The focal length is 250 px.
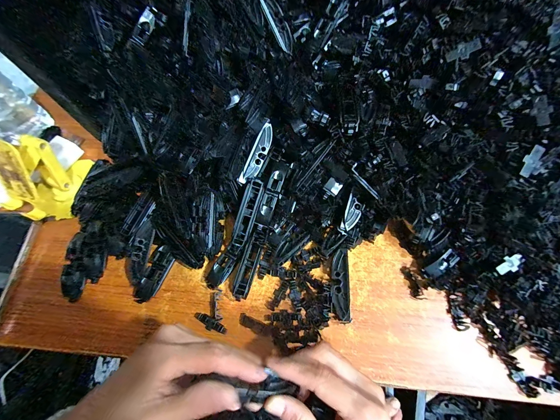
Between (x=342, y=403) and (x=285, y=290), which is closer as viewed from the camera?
(x=342, y=403)

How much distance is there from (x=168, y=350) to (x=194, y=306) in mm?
116

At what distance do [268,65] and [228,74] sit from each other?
0.173ft

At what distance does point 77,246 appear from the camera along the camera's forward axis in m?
0.296

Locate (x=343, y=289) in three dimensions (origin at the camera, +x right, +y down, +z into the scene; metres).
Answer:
(0.066, 0.083, 0.265)

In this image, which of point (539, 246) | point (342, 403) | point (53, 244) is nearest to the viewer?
point (342, 403)

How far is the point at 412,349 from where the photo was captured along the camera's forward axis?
0.255m

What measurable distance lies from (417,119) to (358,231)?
127 mm

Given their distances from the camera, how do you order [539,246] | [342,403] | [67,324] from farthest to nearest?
[67,324] → [539,246] → [342,403]

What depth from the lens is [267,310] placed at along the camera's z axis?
10.78 inches

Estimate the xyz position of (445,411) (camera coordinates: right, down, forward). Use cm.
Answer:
(41.9, 51.1, 64.4)

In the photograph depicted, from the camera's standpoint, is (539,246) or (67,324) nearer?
(539,246)

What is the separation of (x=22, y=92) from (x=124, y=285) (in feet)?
1.040

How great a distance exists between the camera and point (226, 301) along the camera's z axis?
0.280 meters

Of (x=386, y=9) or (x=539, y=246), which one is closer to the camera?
(x=539, y=246)

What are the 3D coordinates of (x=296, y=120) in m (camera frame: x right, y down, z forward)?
(0.019, -0.103, 0.288)

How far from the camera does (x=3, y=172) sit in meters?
0.279

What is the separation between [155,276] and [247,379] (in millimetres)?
161

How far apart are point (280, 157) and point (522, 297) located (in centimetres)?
28.2

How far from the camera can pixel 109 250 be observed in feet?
0.988

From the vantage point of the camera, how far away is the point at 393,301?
0.272 metres

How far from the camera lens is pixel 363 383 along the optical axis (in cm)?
18.4

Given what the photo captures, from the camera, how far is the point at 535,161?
8.22 inches
